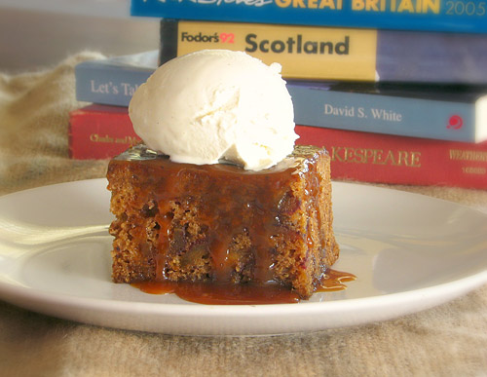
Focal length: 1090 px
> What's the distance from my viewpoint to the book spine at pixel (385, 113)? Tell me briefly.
I'd estimate 51.5 centimeters.
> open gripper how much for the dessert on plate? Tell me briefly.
I'd put it at 7.7 centimeters.
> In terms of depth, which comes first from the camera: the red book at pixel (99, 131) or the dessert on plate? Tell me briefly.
The dessert on plate is closer.
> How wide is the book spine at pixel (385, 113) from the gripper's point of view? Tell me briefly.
Approximately 1.8 centimeters.
